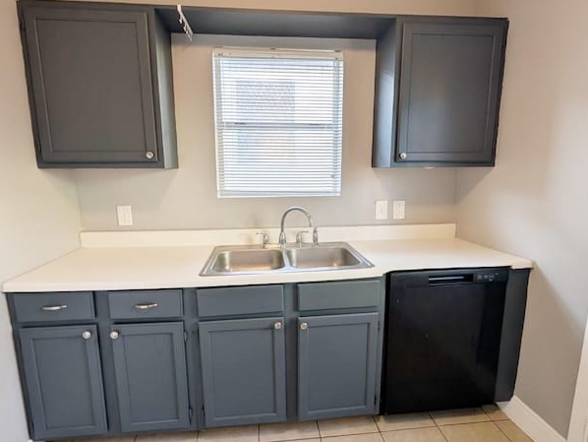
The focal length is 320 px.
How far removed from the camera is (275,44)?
198cm

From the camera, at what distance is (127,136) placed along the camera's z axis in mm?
1678

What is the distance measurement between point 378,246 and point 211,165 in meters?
1.17

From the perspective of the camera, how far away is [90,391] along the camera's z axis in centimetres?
156

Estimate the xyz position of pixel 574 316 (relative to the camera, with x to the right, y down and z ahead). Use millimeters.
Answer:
(1269, 431, 1462)

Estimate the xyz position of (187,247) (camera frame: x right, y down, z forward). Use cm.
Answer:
(-68, 17, 205)

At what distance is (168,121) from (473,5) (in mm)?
2036

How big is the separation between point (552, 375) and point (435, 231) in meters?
0.99

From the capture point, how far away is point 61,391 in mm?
1547

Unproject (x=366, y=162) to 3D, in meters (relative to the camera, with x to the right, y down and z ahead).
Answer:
(0.48, -0.39, 2.16)

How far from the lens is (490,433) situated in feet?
5.70

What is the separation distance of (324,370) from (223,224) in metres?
1.07

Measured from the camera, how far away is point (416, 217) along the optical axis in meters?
2.26

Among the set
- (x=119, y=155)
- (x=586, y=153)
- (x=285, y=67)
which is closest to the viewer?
(x=586, y=153)

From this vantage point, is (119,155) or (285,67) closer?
(119,155)

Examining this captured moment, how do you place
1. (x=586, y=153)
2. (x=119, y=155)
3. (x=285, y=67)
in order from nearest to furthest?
(x=586, y=153)
(x=119, y=155)
(x=285, y=67)

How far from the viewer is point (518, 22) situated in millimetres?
1690

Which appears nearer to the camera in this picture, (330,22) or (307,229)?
(330,22)

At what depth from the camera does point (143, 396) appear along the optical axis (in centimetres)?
159

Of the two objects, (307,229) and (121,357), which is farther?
(307,229)

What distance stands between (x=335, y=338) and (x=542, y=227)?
45.9 inches

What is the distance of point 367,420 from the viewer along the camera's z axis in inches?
71.9

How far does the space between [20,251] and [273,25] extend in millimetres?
1731
